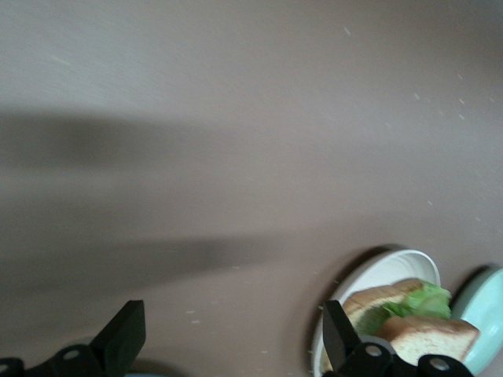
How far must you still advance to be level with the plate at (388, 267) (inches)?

About 7.5 inches along the axis.

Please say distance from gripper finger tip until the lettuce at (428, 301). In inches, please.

I'd put it at 12.1 inches.

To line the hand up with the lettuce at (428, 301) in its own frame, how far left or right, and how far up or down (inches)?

The gripper should go 8.7 inches to the right and 3.5 inches down.

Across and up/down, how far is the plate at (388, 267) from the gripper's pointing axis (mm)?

In the gripper's frame, pointing the fingers straight at the plate at (388, 267) calls for a shift of 169 millimetres to the right and 44 millimetres down.

